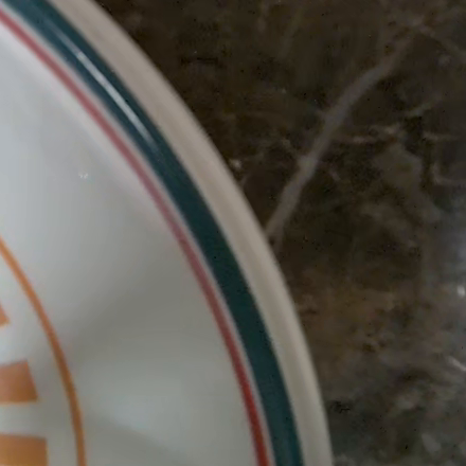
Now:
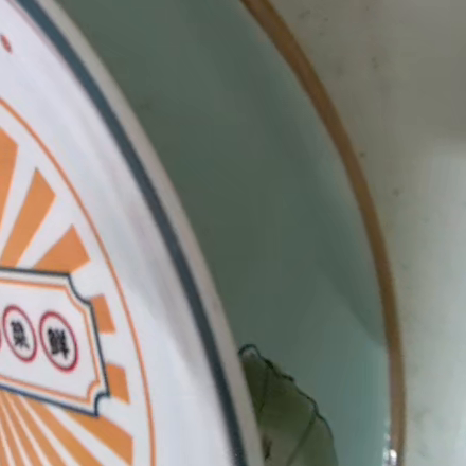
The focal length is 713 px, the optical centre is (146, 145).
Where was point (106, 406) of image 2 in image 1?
moved
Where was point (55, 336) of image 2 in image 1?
moved
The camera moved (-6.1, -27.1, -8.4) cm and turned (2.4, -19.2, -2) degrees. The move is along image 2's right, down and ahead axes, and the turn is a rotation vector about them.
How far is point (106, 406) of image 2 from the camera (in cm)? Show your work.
Same point in image 1: it moved, so can't triangulate
Estimated depth ≈ 13.0 cm
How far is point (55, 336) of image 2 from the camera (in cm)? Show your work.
Same point in image 1: it moved, so can't triangulate
Estimated depth ≈ 13.6 cm
